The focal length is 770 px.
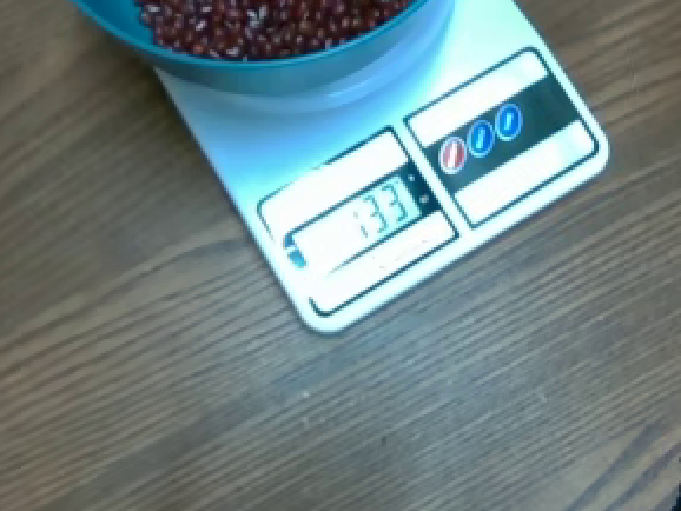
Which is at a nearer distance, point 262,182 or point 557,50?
point 262,182

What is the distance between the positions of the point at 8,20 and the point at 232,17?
0.130 meters

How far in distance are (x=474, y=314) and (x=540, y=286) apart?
31 mm

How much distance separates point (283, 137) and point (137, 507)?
0.164 m

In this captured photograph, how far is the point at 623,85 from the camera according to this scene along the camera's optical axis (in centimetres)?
35.2

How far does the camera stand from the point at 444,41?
33.3 centimetres

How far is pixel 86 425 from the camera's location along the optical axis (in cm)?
32.2

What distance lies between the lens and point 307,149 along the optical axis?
32.4 centimetres

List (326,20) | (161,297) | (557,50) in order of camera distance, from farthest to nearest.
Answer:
(557,50)
(161,297)
(326,20)

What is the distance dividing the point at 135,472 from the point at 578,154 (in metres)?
0.229

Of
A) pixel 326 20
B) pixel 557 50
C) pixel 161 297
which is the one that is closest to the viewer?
pixel 326 20

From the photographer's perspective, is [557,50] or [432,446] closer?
[432,446]

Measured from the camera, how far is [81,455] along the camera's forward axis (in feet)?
1.048

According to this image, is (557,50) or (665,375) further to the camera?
(557,50)

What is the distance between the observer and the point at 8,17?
0.364 meters

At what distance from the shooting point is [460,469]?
1.040 feet

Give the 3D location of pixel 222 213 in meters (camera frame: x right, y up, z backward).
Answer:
(-0.053, 0.019, -0.341)

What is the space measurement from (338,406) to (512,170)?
0.124m

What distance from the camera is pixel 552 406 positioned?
32.2cm

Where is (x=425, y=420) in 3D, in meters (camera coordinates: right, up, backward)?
(0.035, -0.068, -0.321)

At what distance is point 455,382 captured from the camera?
0.324 m

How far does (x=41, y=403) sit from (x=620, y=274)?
25.4cm

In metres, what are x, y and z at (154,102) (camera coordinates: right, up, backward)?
(-0.087, 0.072, -0.353)
